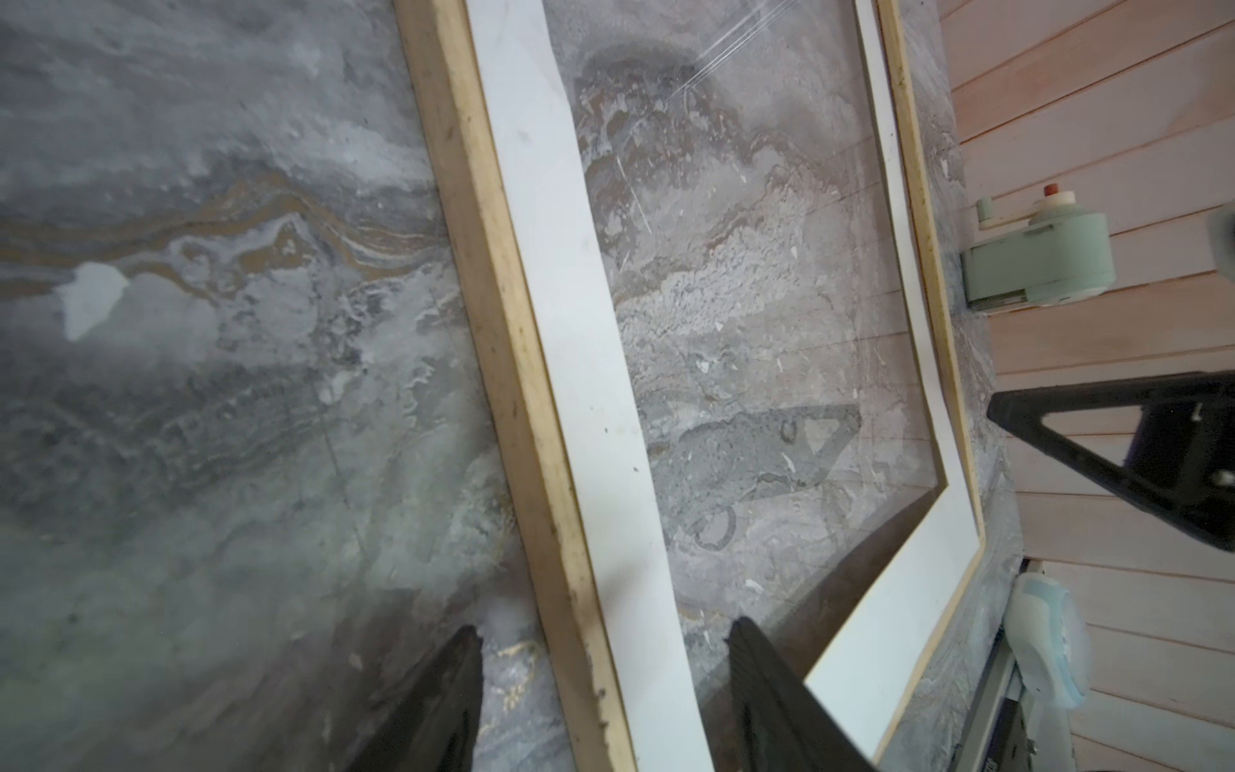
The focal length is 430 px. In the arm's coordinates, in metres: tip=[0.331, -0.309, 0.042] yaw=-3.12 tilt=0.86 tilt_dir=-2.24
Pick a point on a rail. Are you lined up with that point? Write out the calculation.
Rail: pixel (509, 335)
Spot straight below the gripper: (577, 634)
Error right in the image ≈ -0.021 m
Error up in the image ≈ 0.063 m
Image right, in the arm's axes = (cos(yaw), sin(yaw)) = (cos(-3.12), sin(-3.12)) = (-1.000, -0.022)
Image up, in the arm's axes = (-sin(yaw), cos(yaw)) = (0.022, -1.000)
Move = error right * image right + error up * image up = -0.021 * (-1.000, -0.022) + 0.063 * (0.022, -1.000) = (0.022, -0.063) m
Goal = tip + move = (0.331, -0.309) + (0.022, -0.063) = (0.353, -0.372) m
Distance to move = sqrt(0.022^2 + (-0.063)^2) = 0.067 m
Lined up (within 0.02 m)? 0.067 >= 0.02, so no
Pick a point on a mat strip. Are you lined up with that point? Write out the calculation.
Mat strip: pixel (574, 267)
Spot straight below the gripper: (577, 634)
Error right in the image ≈ -0.002 m
Error up in the image ≈ 0.085 m
Image right, in the arm's axes = (cos(yaw), sin(yaw)) = (cos(-3.12), sin(-3.12)) = (-1.000, -0.022)
Image up, in the arm's axes = (-sin(yaw), cos(yaw)) = (0.022, -1.000)
Move = error right * image right + error up * image up = -0.002 * (-1.000, -0.022) + 0.085 * (0.022, -1.000) = (0.004, -0.085) m
Goal = tip + move = (0.331, -0.309) + (0.004, -0.085) = (0.335, -0.394) m
Distance to move = sqrt(0.004^2 + (-0.085)^2) = 0.085 m
Lined up (within 0.02 m)? 0.085 >= 0.02, so no
